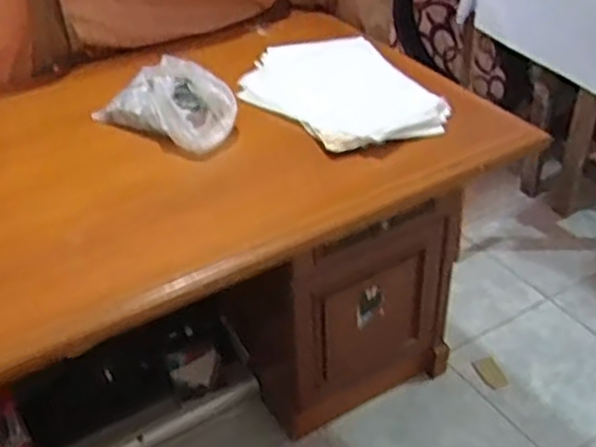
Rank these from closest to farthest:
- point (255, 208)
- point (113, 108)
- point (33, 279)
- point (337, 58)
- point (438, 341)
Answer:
point (33, 279), point (255, 208), point (113, 108), point (337, 58), point (438, 341)

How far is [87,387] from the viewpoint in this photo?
1.60 m

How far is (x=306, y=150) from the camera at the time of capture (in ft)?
4.11

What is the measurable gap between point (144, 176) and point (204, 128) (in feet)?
0.53

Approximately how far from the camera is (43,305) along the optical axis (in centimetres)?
102.6

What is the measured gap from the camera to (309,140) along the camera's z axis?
4.159 feet

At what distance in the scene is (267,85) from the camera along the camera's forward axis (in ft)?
4.84

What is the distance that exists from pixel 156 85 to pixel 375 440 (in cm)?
92.2

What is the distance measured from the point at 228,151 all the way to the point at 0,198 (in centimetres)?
38.3

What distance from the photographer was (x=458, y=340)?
1938mm

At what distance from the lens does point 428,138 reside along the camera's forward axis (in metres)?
1.25

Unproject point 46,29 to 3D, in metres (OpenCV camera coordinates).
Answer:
(-0.507, -0.389, 1.501)

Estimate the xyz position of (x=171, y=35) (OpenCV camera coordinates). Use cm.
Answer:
(-28.8, -42.7, 169.2)

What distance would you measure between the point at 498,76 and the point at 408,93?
4.246 feet

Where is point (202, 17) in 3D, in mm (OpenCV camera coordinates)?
(-216, -468, 1690)

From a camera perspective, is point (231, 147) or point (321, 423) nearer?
point (231, 147)

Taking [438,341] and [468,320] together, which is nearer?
[438,341]

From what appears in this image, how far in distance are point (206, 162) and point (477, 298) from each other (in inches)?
41.94

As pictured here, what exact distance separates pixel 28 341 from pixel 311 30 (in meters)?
0.99

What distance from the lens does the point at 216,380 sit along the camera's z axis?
1.70 m

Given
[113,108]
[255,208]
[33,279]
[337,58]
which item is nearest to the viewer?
[33,279]

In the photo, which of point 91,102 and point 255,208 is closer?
point 255,208

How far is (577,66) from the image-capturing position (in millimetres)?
1636
